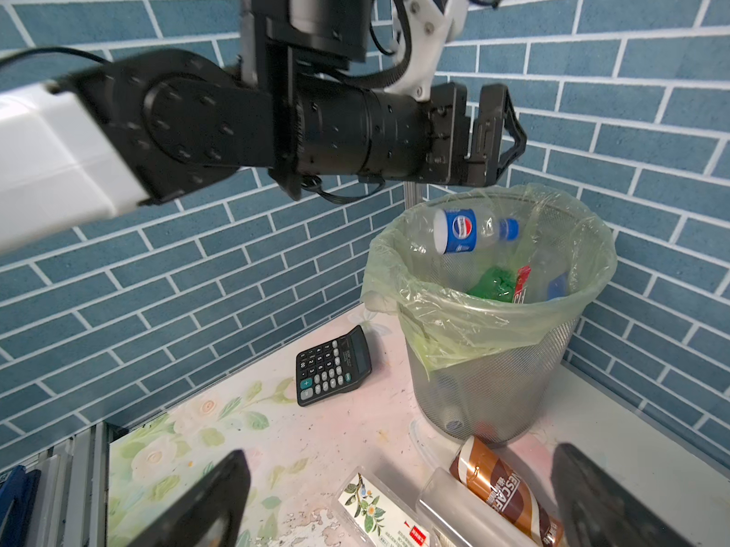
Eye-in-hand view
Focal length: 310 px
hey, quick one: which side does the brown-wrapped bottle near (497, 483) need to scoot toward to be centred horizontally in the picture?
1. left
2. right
1
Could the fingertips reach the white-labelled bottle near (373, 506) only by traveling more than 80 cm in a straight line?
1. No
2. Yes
1
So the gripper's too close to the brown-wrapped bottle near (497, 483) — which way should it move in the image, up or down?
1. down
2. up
2
